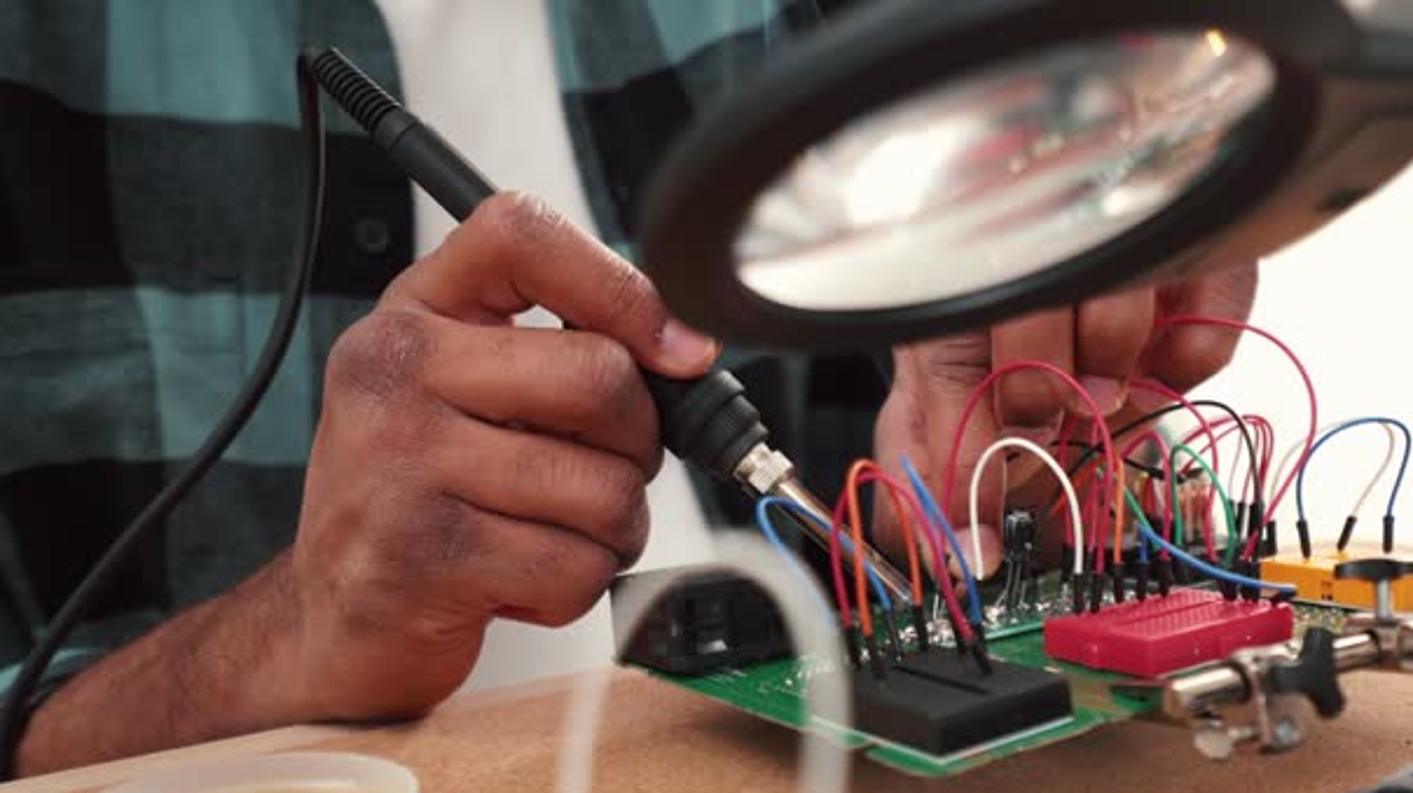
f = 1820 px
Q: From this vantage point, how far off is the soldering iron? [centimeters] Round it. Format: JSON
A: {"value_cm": 45}
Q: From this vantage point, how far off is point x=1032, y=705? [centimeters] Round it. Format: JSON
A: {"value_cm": 37}
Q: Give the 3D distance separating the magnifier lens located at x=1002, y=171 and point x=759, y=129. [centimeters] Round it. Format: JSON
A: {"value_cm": 5}
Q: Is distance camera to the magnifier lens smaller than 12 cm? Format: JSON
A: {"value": false}
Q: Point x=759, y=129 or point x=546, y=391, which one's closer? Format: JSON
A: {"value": "point x=759, y=129"}
